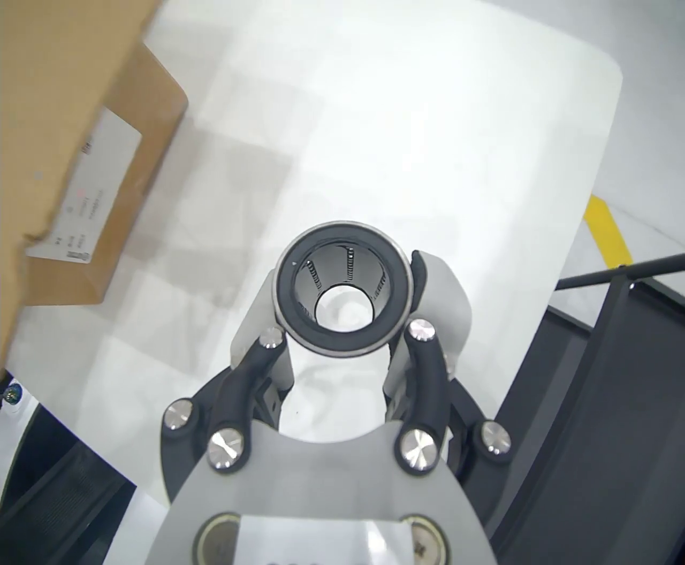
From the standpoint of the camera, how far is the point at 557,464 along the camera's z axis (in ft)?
1.16

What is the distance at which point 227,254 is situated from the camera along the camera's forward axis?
0.24m

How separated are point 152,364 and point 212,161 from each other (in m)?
0.20

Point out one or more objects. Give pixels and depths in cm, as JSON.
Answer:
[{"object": "cylindrical bearing", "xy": [343, 340], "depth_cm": 8.6}, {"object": "bench", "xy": [428, 134], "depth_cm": 22.7}]

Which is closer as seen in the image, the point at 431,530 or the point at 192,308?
the point at 431,530

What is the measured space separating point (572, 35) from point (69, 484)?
3.731ft

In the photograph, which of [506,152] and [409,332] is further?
[506,152]

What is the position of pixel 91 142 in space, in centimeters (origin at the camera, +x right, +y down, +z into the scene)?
(-19.3, -10.6, 18.8)

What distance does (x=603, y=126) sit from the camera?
0.21 m

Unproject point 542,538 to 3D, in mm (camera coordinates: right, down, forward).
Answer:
(312, 394, 332)

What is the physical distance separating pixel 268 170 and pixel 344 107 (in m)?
0.10

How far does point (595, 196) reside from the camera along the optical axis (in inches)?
32.64

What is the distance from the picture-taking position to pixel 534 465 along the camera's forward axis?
1.213ft

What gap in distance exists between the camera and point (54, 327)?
0.25 meters

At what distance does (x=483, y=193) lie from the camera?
0.711ft

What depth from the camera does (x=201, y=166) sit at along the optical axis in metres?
0.25

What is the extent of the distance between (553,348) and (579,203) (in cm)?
71.2

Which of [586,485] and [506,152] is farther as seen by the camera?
[586,485]
